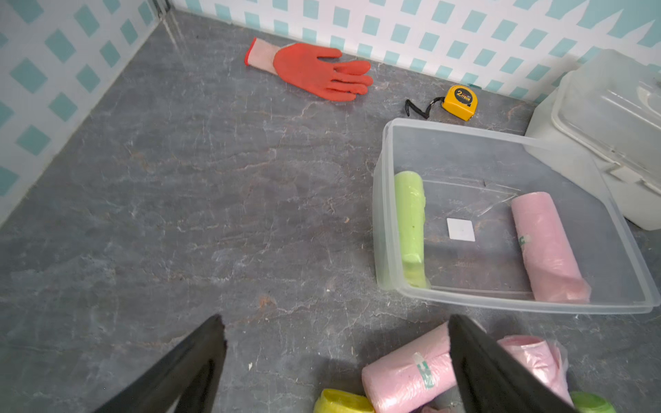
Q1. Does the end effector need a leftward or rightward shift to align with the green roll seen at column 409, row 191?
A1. right

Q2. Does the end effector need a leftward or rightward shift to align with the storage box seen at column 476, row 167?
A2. right

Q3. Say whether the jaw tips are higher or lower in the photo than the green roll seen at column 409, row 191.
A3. lower

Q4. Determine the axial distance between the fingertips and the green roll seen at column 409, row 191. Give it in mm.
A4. around 208 millimeters

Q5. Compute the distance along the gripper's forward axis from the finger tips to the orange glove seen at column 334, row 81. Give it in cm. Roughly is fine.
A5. around 40 centimeters

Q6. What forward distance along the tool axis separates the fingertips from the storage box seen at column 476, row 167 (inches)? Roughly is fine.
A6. around 11 inches

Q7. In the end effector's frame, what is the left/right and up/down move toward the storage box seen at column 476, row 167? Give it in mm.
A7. right by 224 millimeters; down by 32 millimeters

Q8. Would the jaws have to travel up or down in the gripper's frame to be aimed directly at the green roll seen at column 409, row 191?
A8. down

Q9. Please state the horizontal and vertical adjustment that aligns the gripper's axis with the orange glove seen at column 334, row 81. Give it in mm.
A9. right by 1 millimeter and up by 80 millimeters

